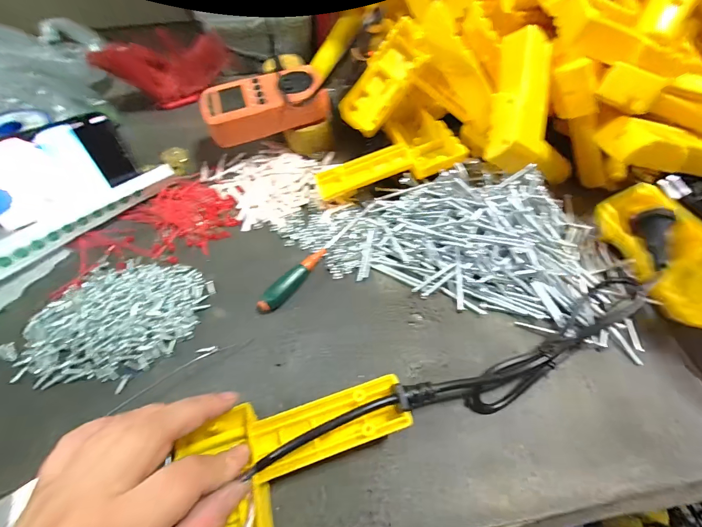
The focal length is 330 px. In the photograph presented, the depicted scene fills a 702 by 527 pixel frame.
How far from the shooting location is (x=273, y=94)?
34.0 cm

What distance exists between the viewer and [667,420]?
236 millimetres

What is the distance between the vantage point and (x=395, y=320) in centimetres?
27.1

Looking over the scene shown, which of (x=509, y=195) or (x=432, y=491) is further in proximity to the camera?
(x=509, y=195)

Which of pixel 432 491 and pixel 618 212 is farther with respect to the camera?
pixel 618 212

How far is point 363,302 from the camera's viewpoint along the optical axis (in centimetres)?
28.4

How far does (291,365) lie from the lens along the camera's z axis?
253 millimetres

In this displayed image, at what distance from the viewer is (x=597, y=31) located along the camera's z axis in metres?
0.272

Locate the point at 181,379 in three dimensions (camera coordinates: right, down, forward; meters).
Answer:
(-0.123, 0.085, 0.238)

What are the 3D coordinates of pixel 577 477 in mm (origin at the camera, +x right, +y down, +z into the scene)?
(149, 141, 216)

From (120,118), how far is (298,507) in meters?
0.479

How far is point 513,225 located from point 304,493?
0.882 ft

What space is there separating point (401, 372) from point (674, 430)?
0.643ft

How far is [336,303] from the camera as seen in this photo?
0.932ft

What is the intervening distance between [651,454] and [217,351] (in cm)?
31.9

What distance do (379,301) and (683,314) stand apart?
22.8 centimetres

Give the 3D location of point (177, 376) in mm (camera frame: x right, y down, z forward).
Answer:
(-127, 82, 239)

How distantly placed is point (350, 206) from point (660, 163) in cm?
28.3

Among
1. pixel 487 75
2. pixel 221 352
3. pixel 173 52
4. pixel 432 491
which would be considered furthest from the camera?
pixel 173 52

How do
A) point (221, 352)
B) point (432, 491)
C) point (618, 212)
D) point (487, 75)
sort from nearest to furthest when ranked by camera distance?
point (432, 491)
point (221, 352)
point (618, 212)
point (487, 75)

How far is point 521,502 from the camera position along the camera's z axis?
0.680 ft

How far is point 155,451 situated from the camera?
0.168m

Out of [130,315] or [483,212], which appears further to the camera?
[483,212]
